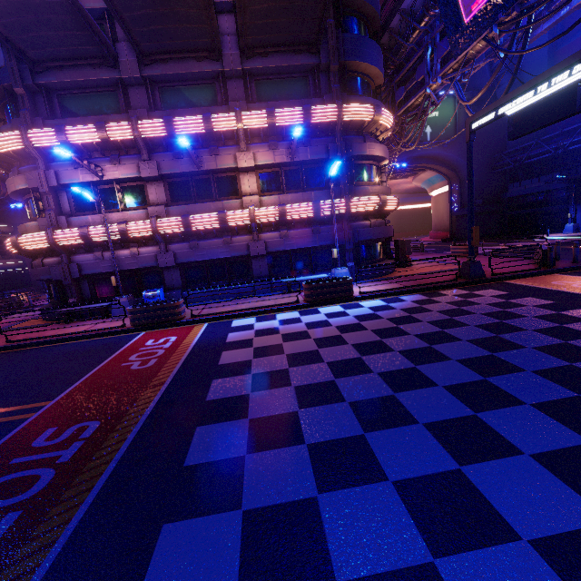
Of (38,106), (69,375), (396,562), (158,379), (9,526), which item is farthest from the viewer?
(38,106)

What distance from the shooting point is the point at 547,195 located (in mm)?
33812

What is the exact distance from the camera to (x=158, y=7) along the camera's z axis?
11727mm

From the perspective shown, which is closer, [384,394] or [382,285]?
[384,394]

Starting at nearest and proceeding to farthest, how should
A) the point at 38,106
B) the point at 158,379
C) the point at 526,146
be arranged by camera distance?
1. the point at 158,379
2. the point at 38,106
3. the point at 526,146

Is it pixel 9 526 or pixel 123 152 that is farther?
pixel 123 152

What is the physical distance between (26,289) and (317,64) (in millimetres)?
42757

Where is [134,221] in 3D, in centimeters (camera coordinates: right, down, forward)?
(-830, -370, 1548)

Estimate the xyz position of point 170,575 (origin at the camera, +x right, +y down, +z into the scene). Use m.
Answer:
(-1.17, 2.77, 2.83)

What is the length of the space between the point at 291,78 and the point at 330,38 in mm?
2574

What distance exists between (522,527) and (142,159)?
17876mm

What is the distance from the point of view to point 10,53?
44.3ft

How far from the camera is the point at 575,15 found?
32188mm

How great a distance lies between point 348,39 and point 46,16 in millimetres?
13394

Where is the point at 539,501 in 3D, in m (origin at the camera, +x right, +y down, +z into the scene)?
(2.67, 2.26, 3.11)

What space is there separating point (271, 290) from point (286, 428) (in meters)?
12.3

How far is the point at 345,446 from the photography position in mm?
4262

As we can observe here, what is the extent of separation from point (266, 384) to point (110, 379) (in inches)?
174

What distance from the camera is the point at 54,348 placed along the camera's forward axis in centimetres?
1139

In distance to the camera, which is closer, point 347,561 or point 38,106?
point 347,561

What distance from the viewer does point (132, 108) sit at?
15.0 meters

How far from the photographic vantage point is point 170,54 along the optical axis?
14.3 m

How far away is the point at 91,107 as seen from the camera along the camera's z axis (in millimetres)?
15062
